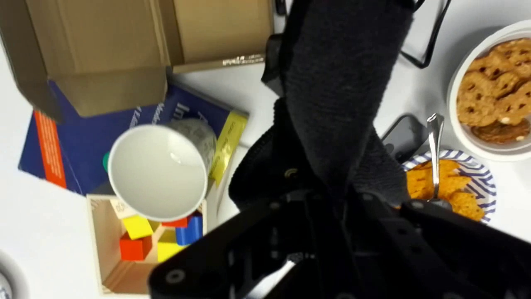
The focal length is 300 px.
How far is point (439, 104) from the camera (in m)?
0.395
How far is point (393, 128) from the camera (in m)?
0.401
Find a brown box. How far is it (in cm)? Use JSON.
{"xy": [100, 46], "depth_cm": 29.1}
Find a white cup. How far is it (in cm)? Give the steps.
Position in the image: (161, 156)
Edge pixels: (109, 156), (207, 176)
Apparent size = √((207 − 109)² + (176 − 156)²) = 100 px
Real size ≈ 8.6 cm
Depth = focal length × real size / apparent size = 300 × 8.6 / 100 = 25.8 cm
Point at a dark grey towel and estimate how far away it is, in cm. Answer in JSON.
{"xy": [327, 157], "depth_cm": 13.1}
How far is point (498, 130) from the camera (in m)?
0.372
